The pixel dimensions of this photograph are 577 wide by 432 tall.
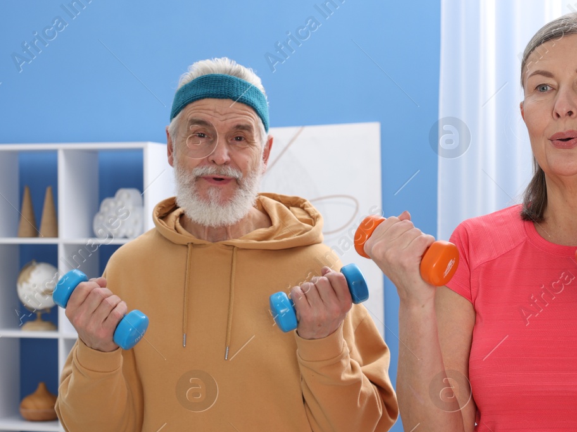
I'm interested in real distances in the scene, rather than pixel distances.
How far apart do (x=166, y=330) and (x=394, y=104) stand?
5.97 feet

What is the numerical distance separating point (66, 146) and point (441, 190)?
1392mm

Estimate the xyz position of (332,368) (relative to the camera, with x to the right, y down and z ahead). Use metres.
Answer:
(0.07, 0.25, 1.33)

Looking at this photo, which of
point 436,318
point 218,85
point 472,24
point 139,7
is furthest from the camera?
point 139,7

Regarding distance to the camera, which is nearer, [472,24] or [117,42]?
[472,24]

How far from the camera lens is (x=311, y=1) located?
3152 mm

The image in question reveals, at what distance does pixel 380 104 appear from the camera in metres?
3.06

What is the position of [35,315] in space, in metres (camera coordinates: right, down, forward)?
(-0.99, 0.39, 3.27)

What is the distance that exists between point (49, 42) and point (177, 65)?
58 centimetres

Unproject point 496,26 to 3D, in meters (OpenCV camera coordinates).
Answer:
(0.69, -0.63, 2.74)

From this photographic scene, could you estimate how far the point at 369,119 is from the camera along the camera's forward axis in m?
3.08

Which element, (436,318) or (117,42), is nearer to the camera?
(436,318)

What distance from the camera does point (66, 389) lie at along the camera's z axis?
143cm

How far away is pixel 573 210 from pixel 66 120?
2628mm

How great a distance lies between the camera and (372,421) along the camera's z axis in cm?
142

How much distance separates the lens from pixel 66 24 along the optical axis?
3.47m

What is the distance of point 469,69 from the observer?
2770 mm

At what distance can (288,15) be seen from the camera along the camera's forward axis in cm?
318

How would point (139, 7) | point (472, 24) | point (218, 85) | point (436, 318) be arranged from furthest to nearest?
1. point (139, 7)
2. point (472, 24)
3. point (218, 85)
4. point (436, 318)

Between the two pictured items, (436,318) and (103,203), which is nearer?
(436,318)

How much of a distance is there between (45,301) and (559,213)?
2.36 meters

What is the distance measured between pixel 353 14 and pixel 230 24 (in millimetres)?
493

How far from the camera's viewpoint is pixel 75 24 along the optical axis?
3460 mm
